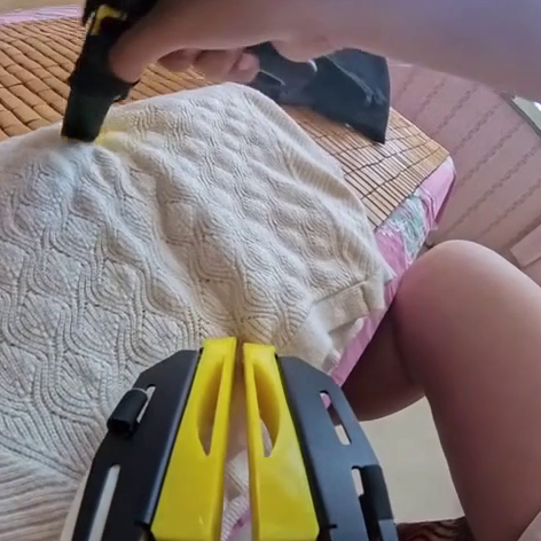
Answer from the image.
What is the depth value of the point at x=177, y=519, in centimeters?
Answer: The depth is 5.2 cm.
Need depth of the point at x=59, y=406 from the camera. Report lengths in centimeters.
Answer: Roughly 11.7 cm.
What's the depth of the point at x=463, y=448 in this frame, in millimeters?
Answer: The point at x=463, y=448 sits about 237 mm away.
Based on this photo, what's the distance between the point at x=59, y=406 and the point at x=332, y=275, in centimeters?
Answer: Estimated: 20.9 cm.
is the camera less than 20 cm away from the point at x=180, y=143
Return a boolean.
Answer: false
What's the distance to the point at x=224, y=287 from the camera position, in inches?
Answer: About 7.6 in.
